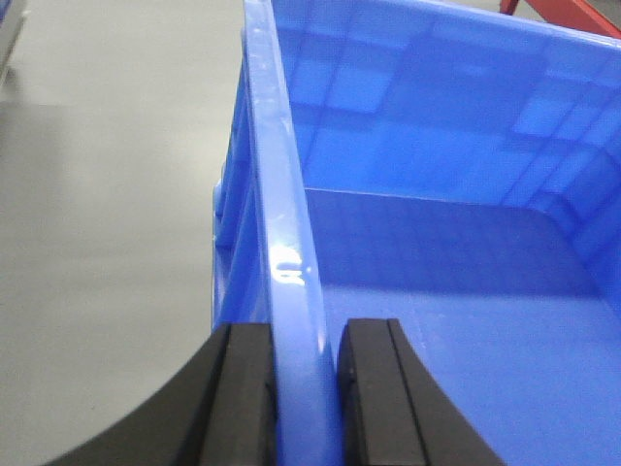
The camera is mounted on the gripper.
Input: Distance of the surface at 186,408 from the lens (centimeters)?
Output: Looks like 7.2 cm.
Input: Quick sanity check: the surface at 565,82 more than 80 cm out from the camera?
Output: No.
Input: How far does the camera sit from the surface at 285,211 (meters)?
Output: Close to 0.123 m.
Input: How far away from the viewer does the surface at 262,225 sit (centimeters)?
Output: Looks like 12.0 cm.
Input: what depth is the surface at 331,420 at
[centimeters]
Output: Close to 9.7 cm.
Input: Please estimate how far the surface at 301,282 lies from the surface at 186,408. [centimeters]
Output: Looks like 4.1 cm.
